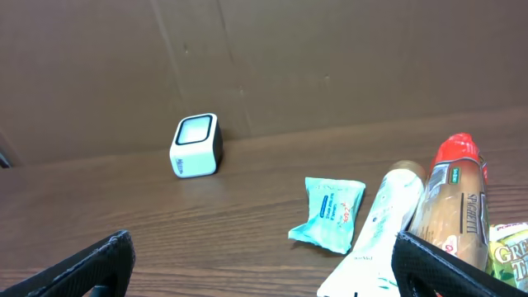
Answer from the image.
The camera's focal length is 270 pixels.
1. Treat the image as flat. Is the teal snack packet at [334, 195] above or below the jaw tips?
The teal snack packet at [334, 195] appears above the jaw tips in the image.
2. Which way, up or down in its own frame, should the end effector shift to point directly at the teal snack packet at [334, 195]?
It's down.
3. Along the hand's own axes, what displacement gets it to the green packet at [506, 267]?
It's 0.200 meters right, 0.108 meters down and 0.087 meters forward.
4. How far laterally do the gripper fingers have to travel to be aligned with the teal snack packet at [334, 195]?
My estimate is 0.094 meters right.
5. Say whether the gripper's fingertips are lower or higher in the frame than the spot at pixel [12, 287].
The gripper's fingertips are higher in the frame.
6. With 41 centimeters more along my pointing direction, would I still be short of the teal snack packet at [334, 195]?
no
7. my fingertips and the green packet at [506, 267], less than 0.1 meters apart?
no
